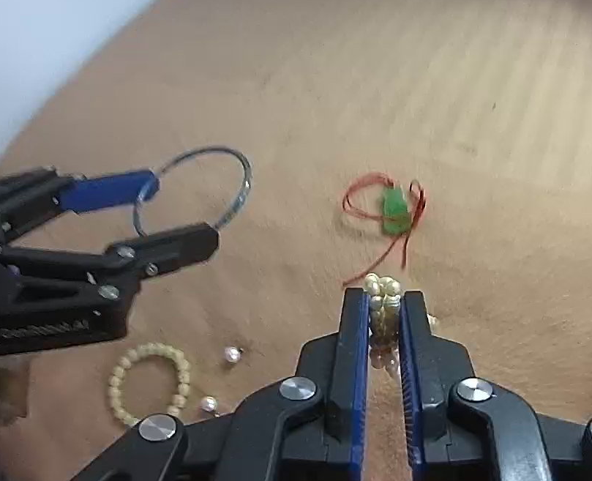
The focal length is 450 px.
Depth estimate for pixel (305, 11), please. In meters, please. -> 0.426
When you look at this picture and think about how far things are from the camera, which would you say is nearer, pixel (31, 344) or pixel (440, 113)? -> pixel (31, 344)
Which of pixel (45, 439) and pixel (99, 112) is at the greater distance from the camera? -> pixel (99, 112)
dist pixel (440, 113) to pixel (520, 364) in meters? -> 0.182
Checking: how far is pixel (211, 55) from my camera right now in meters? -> 0.429
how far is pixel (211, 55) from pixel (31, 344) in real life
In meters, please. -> 0.367
